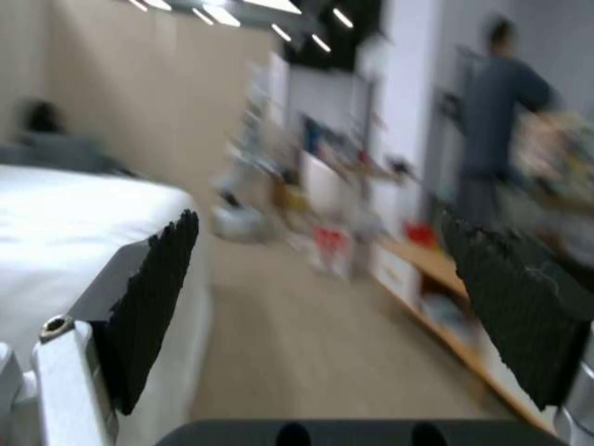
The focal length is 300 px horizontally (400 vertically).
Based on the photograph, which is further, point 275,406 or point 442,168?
point 442,168

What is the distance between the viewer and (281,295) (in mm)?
1839

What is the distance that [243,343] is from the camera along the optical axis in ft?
4.574

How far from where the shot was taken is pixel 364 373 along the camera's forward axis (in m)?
1.263

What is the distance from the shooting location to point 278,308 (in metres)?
1.687

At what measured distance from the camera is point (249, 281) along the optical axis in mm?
1983

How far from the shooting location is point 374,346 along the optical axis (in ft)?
4.734

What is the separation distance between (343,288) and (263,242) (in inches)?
38.01

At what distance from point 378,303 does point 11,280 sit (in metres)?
1.672

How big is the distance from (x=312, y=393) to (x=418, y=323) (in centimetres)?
79.1

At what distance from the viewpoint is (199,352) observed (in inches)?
52.07

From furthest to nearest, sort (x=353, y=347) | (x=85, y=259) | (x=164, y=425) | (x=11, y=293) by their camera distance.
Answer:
1. (x=353, y=347)
2. (x=164, y=425)
3. (x=85, y=259)
4. (x=11, y=293)

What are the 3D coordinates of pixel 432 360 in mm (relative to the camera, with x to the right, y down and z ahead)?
(615, 470, 1377)

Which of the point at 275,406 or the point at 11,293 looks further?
the point at 275,406

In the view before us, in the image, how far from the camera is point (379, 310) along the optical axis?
1.752 metres

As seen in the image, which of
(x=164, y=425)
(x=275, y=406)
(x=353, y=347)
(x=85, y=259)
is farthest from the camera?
(x=353, y=347)

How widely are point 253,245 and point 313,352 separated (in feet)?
4.426

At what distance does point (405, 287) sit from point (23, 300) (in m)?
1.539

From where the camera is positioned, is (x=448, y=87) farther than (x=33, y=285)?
Yes

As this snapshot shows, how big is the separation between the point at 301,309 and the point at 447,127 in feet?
4.958

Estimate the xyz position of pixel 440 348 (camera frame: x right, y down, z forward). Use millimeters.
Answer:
(690, 455, 1458)

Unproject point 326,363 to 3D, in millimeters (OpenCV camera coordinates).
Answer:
(122, 456, 1311)

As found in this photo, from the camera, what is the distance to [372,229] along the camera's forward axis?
1922 millimetres
